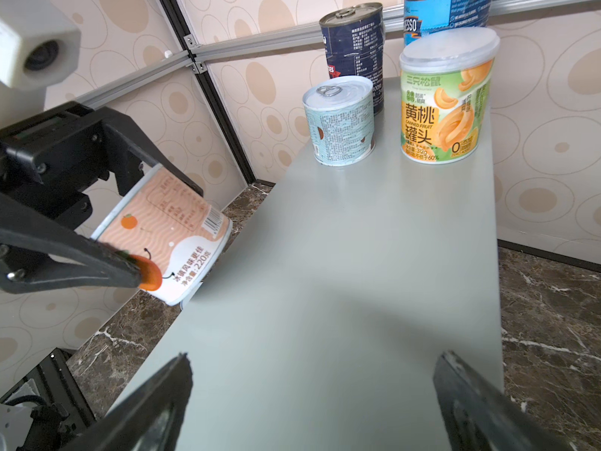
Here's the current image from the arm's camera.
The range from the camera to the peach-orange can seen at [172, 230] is 16.3 centimetres.
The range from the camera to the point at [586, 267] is 46.3 centimetres.
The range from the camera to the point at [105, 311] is 76.0 centimetres.
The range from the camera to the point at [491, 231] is 17.3 centimetres.
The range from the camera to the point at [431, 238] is 18.3 centimetres.
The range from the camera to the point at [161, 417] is 8.2 centimetres.
